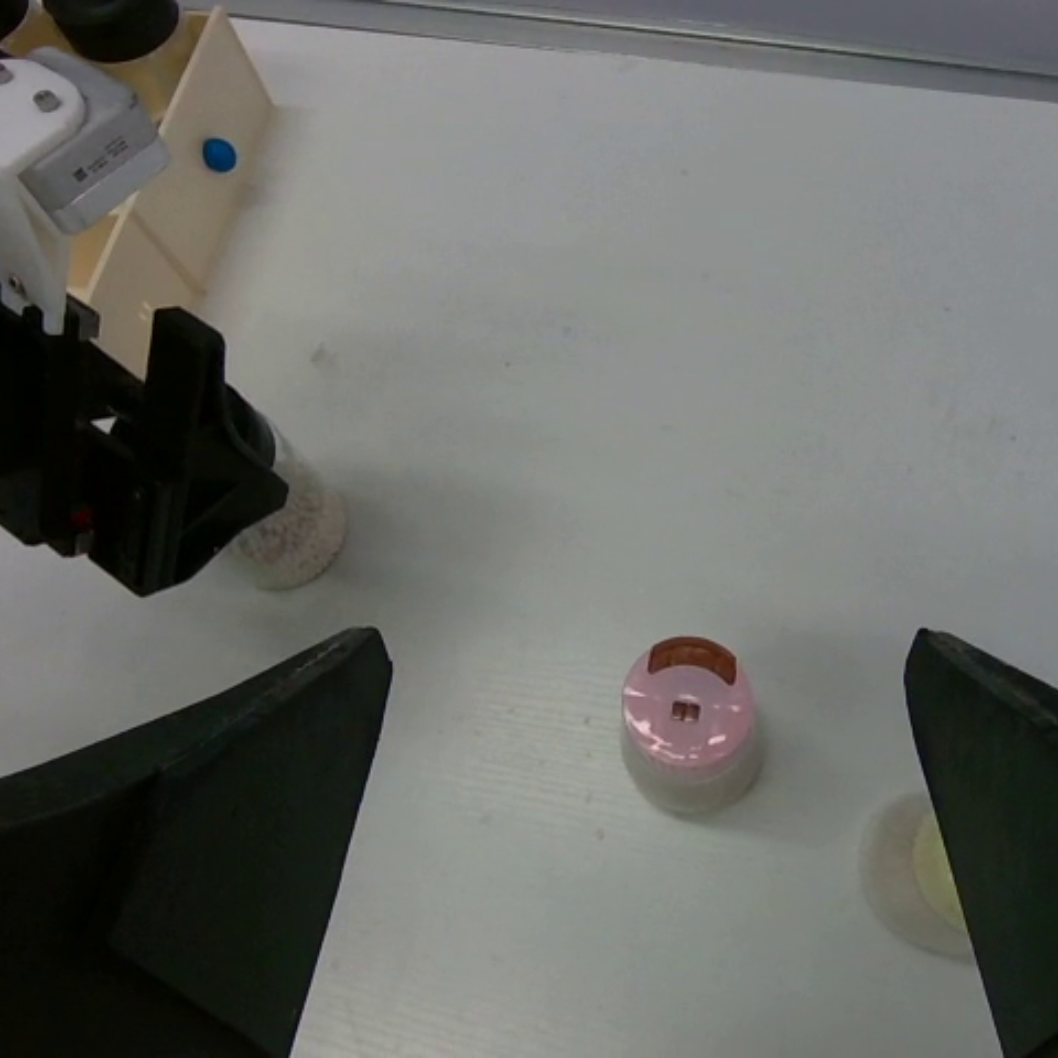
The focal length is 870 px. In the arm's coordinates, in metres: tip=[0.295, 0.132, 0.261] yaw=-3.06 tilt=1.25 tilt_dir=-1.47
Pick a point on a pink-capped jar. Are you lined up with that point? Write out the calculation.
Pink-capped jar: at (695, 750)
Where the gripper would land if lowered straight down: (675, 767)
Gap right in the picture ≈ 0.006 m
Gap up in the picture ≈ 0.005 m
Picture right, in the arm's axes = (cos(yaw), sin(yaw)) = (cos(-3.06), sin(-3.06)) = (-0.997, -0.082)
Picture up, in the arm's axes = (-sin(yaw), cos(yaw)) = (0.082, -0.997)
Move = gap right × picture right + gap up × picture up = 0.006 × (-0.997, -0.082) + 0.005 × (0.082, -0.997) = (-0.006, -0.005) m
New position = tip + move = (0.295, 0.132) + (-0.006, -0.005) = (0.289, 0.127) m
Distance to move = √((-0.006)² + (-0.005)²) = 0.008 m
Lined up (within 0.02 m)? 0.008 < 0.02, so yes
